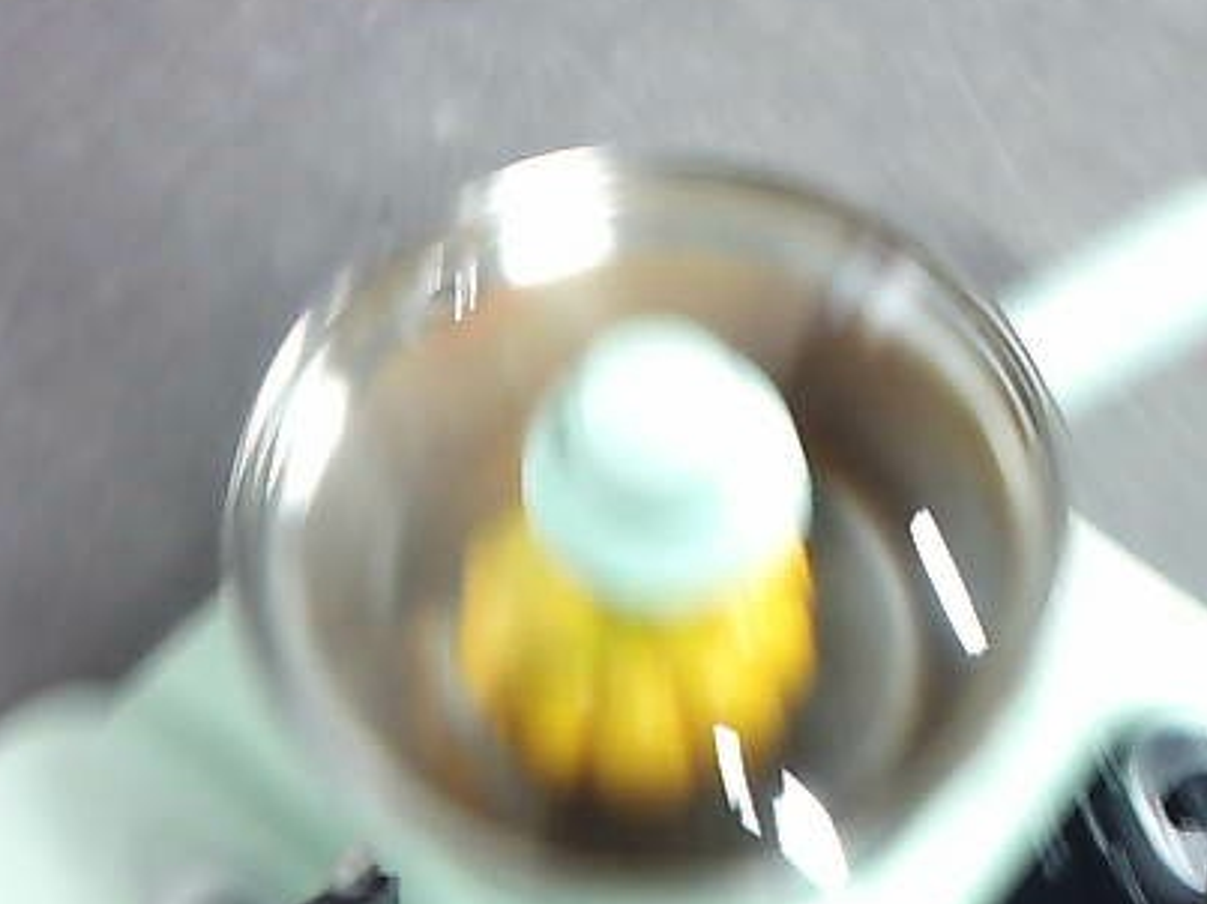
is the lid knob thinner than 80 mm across yes
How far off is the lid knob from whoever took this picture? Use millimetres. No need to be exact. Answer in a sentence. It's about 217 mm away.
